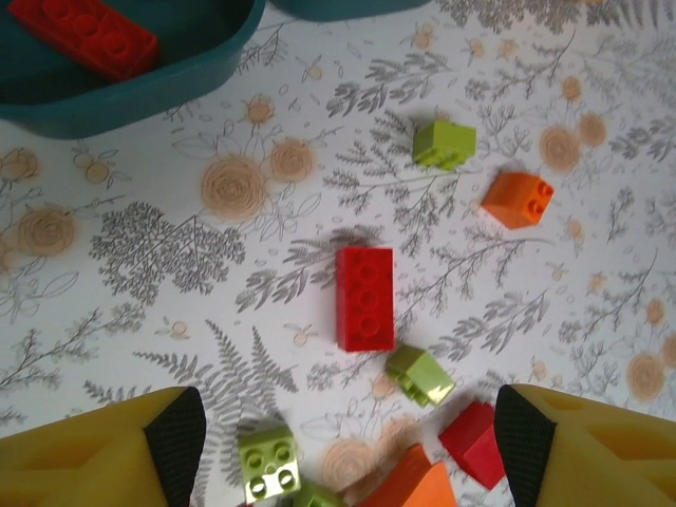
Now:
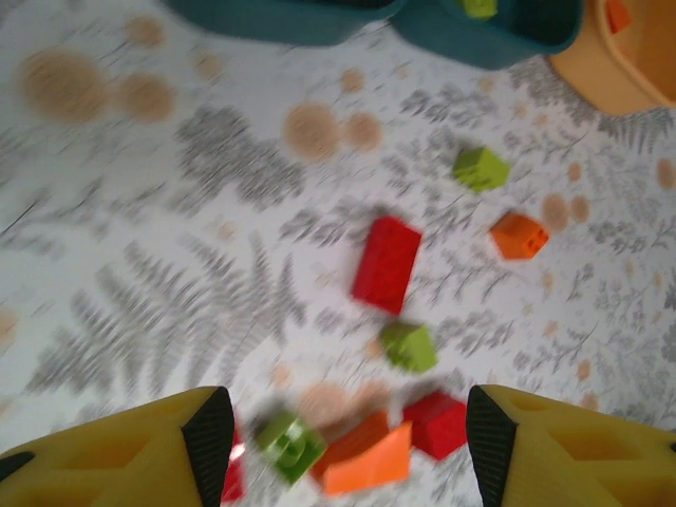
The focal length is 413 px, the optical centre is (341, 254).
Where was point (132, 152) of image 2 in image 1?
[54, 292]
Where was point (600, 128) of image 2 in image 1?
[590, 20]
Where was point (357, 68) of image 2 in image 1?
[260, 93]
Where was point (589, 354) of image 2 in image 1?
[657, 291]
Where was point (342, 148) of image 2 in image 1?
[274, 189]
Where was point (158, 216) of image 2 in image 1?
[104, 343]
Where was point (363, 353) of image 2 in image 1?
[373, 394]
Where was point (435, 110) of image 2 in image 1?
[370, 97]
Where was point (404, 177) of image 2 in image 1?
[357, 189]
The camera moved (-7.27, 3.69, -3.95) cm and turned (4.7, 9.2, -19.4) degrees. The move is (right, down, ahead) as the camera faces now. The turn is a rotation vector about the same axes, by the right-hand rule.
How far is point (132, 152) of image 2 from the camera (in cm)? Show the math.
In image 1: (54, 292)
Lens distortion: small
With the camera's turn undone = (54, 292) rotated by (-4.7, -9.2, 19.4) degrees = (-59, 209)
Disparity in x = -59 - 132 = -191 px
Pixels from centre = -59 - 341 = -400 px
Depth = (focal length × move right - pixels from centre × move ahead) / disparity = (413 × (-7.27) - (-400) × (-3.95)) / (-191) = (-3002.51 - 1580) / (-191) = -4582.51 / (-191) = 24.0 cm
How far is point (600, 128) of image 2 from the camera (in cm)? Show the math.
In image 1: (590, 20)
Lens distortion: small
With the camera's turn undone = (590, 20) rotated by (-4.7, -9.2, 19.4) degrees = (551, 153)
Disparity in x = 551 - 600 = -49 px
Pixels from centre = 551 - 341 = 210 px
Depth = (focal length × move right - pixels from centre × move ahead) / disparity = (413 × (-7.27) - 210 × (-3.95)) / (-49) = (-3002.51 - (-829.5)) / (-49) = -2173.01 / (-49) = 44.3 cm
